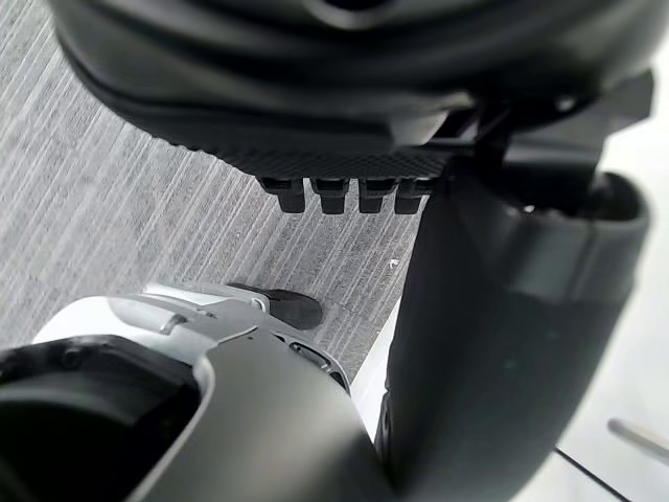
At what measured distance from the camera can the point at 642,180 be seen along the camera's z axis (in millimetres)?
244

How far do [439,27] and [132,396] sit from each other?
0.08 metres

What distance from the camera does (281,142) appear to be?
6.0 cm

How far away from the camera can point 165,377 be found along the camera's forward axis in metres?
0.07

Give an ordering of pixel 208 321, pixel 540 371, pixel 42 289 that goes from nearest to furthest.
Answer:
pixel 540 371 → pixel 208 321 → pixel 42 289

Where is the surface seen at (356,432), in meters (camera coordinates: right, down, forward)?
(0.002, 0.043, 0.081)

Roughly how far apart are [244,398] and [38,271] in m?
0.70

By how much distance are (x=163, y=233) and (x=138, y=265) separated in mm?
72

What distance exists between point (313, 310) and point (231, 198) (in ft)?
0.85

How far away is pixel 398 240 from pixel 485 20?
0.58 metres

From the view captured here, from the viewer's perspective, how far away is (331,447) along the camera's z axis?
0.07m

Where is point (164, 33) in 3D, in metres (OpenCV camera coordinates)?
(-0.025, -0.031, 0.041)

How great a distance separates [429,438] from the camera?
0.07 meters

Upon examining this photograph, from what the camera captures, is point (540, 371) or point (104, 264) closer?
point (540, 371)

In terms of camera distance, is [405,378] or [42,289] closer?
[405,378]

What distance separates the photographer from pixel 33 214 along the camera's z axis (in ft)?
1.75

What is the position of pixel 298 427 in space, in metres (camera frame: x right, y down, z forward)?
(-0.011, 0.035, 0.068)

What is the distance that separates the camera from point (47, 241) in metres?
0.54

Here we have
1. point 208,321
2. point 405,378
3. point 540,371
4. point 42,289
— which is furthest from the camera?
point 42,289

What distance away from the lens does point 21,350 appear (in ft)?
0.21

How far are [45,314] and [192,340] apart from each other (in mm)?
674

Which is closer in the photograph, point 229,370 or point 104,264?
point 229,370

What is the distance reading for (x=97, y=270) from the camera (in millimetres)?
554
